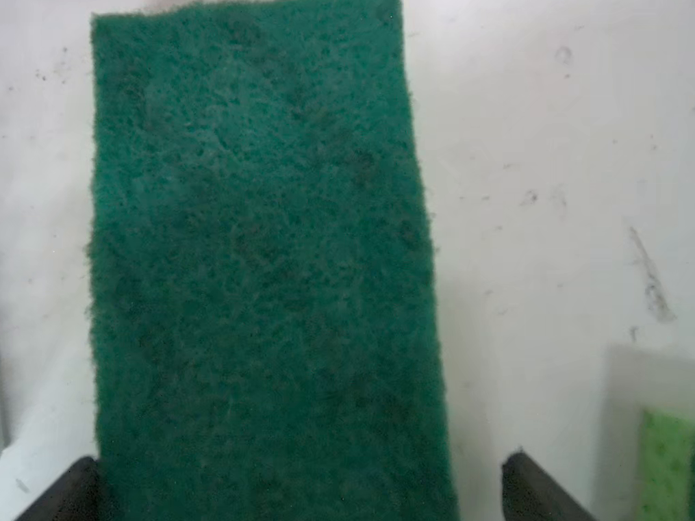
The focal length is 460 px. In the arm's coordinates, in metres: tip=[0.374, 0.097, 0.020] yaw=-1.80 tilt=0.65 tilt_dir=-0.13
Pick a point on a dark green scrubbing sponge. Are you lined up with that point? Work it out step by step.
Dark green scrubbing sponge: at (266, 294)
Spot straight below the gripper: (298, 477)
Gap right in the image ≈ -0.005 m
Gap up in the image ≈ 0.035 m
Image right, in the arm's axes = (cos(yaw), sin(yaw)) = (cos(-1.80), sin(-1.80)) = (-0.227, -0.974)
Image up, in the arm's axes = (-sin(yaw), cos(yaw)) = (0.974, -0.227)
Move = gap right · image right + gap up · image up = -0.005 · (-0.227, -0.974) + 0.035 · (0.974, -0.227) = (0.035, -0.003) m
New position = tip + move = (0.374, 0.097) + (0.035, -0.003) = (0.409, 0.094) m
Length of the move = √(0.035² + (-0.003)²) = 0.035 m
Lined up (within 0.02 m)? 0.035 ≥ 0.02, so no
